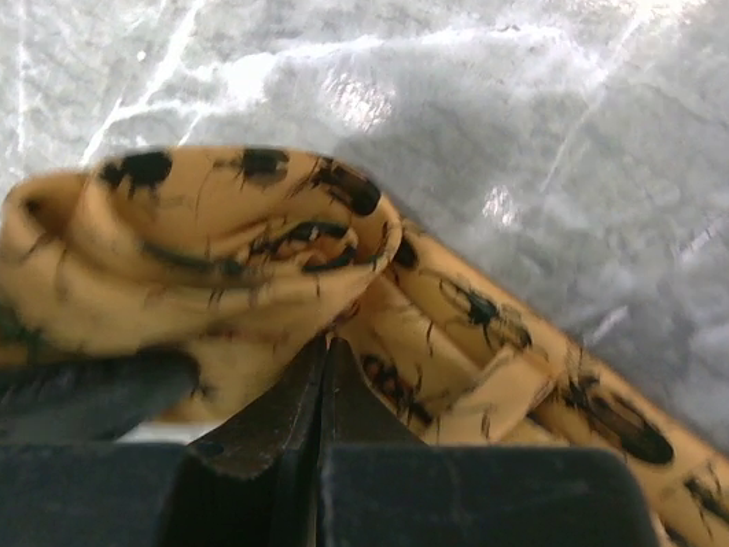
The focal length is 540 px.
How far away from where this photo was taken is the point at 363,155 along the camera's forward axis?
0.460 ft

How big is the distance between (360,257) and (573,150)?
2.06 inches

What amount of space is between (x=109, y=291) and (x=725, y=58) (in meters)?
0.117

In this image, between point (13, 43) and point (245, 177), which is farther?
point (13, 43)

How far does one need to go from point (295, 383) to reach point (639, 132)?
3.29 inches

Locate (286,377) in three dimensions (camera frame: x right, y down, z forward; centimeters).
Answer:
(-1.6, 2.1, 11.0)

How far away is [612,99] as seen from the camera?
10.8cm

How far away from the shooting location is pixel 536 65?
11.3cm

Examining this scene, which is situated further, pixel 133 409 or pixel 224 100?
pixel 224 100

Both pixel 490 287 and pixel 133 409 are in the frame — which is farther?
pixel 490 287

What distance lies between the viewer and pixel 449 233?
13.4 cm

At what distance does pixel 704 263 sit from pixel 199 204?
10.2cm

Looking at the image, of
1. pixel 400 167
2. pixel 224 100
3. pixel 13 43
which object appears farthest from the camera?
pixel 13 43

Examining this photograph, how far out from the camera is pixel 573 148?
0.114m

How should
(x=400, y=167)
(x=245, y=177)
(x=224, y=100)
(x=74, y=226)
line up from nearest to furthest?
(x=74, y=226), (x=245, y=177), (x=400, y=167), (x=224, y=100)

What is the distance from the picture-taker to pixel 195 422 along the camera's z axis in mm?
126

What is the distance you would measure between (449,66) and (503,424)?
82mm

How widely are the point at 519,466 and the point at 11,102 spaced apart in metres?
0.256

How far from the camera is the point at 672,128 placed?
0.342ft

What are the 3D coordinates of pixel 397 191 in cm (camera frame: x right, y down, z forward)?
(0.8, -2.1, 13.8)

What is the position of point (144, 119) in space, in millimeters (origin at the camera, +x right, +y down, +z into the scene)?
(-74, -52, 179)

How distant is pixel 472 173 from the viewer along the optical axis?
0.127 meters

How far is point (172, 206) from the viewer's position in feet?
0.350
